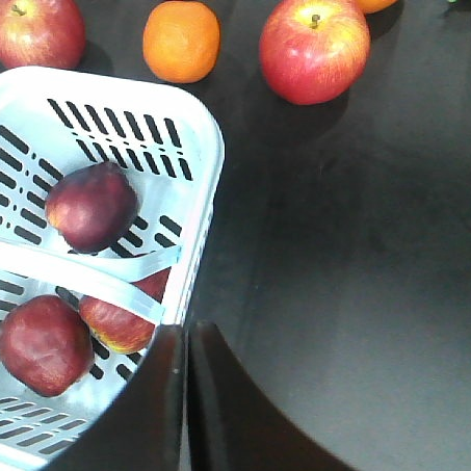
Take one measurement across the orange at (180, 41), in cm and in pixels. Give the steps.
Actual size ≈ 7.5 cm
Edges: (142, 41), (219, 41)
Apparent size = 219 - 142 = 77 px
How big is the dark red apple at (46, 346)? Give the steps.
Actual size ≈ 8.0 cm
Edges: (15, 308), (75, 380)
Apparent size = √((75 - 15)² + (380 - 308)²) = 94 px
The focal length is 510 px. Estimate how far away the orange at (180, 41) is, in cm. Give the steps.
Depth = focal length · actual size / apparent size = 510 · 7.5 / 77 = 49.7 cm
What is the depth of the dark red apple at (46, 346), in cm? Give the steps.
Depth = focal length · actual size / apparent size = 510 · 8.0 / 94 = 43.4 cm
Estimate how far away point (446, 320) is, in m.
0.432
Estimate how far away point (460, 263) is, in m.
0.445
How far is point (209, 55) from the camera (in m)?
0.500
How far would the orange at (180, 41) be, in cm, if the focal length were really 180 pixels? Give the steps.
Depth = focal length · actual size / apparent size = 180 · 7.5 / 77 = 17.5 cm
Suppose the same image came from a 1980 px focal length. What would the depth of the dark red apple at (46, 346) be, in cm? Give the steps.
Depth = focal length · actual size / apparent size = 1980 · 8.0 / 94 = 168.5 cm
